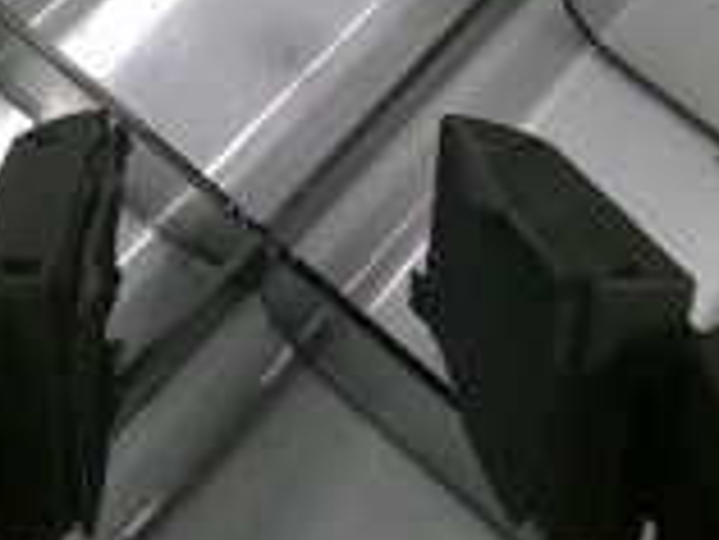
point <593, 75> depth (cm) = 13.8
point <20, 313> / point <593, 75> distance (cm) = 9.7
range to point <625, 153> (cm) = 13.5
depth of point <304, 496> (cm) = 11.5
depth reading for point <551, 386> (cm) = 6.5
